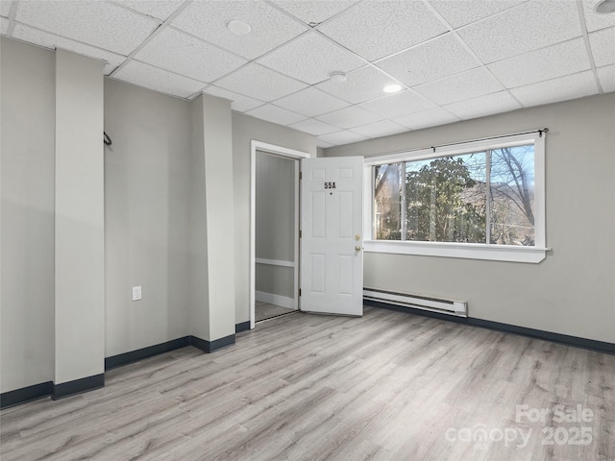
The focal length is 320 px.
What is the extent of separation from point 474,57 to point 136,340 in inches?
146

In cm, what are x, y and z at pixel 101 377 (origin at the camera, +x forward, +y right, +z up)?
(249, -159, -114)

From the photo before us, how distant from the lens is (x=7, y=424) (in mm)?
2027

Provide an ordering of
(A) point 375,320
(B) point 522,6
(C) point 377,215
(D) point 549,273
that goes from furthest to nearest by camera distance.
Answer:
1. (C) point 377,215
2. (A) point 375,320
3. (D) point 549,273
4. (B) point 522,6

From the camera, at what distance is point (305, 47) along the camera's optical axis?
230cm

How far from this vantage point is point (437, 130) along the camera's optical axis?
14.0 ft

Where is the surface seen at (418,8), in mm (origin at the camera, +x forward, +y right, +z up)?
(1878, 645, 1293)

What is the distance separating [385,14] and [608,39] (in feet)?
5.21

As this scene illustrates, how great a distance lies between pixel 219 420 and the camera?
6.84 ft

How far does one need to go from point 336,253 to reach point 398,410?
2439 mm

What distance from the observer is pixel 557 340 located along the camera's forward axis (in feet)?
11.2

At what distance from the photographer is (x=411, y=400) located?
232 centimetres

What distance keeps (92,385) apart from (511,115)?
4824 millimetres

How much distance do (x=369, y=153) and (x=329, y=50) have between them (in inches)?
108

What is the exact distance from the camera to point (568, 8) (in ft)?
6.15

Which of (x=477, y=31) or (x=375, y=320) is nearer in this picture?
(x=477, y=31)

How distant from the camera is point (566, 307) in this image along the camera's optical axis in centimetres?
336

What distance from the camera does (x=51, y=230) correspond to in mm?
2383

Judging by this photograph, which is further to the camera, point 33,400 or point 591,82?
point 591,82

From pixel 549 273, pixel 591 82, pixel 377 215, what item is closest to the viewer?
pixel 591 82

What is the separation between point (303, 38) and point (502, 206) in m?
3.13

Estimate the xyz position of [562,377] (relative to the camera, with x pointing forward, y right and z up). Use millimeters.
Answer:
(2654, 2096, -1212)
